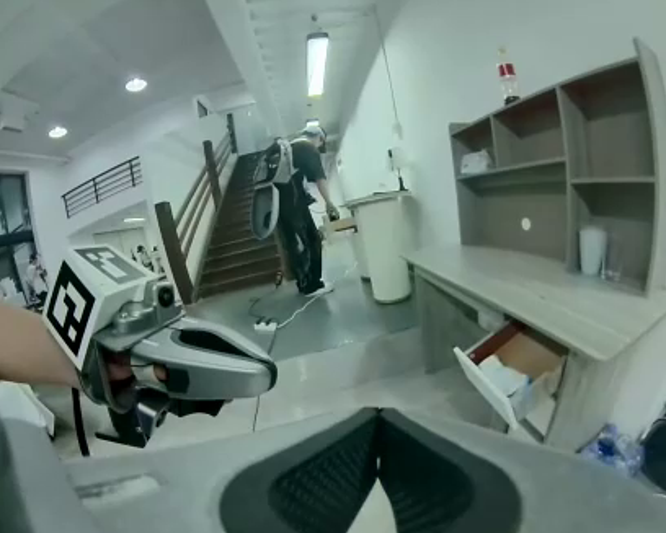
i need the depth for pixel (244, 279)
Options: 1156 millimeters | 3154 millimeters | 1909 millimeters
3154 millimeters
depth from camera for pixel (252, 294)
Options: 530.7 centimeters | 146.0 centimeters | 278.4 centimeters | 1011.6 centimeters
278.4 centimeters
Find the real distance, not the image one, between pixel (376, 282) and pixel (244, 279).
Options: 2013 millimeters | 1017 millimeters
2013 millimeters
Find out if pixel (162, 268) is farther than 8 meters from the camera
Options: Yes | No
No
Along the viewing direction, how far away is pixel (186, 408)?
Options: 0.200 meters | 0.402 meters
0.200 meters
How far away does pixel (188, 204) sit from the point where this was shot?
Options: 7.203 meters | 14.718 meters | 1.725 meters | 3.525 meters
3.525 meters
